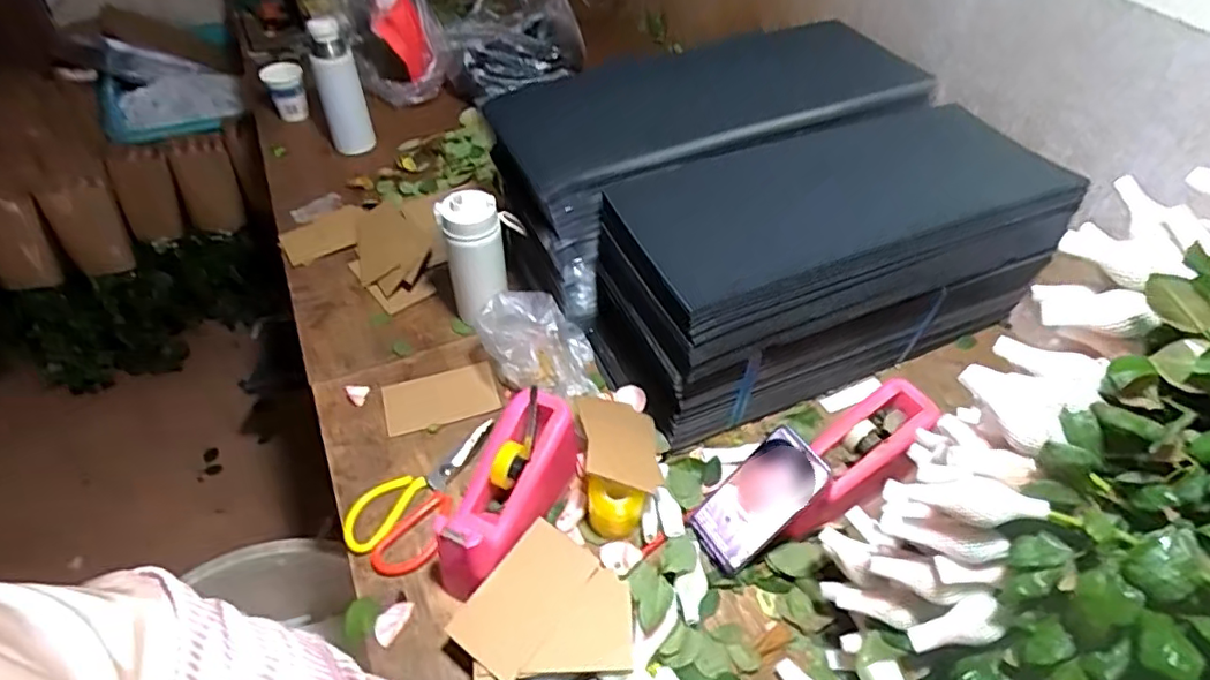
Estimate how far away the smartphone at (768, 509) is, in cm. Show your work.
Edge pixels: (705, 552), (811, 449)
Physical span across the line of sight: about 15.1 cm
Span in pixels = sqrt((811 - 705)^2 + (552 - 449)^2) = 148 px
Focal length: about 650 px
Distance = focal length * physical span / span in pixels = 650 * 15.1 / 148 = 66.3 cm
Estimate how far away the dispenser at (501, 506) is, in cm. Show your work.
Edge pixels: (563, 397), (455, 598)
Physical span across the line of sight: about 23.3 cm
Span in pixels = sqrt((563 - 455)^2 + (598 - 397)^2) = 228 px
Distance = focal length * physical span / span in pixels = 650 * 23.3 / 228 = 66.4 cm
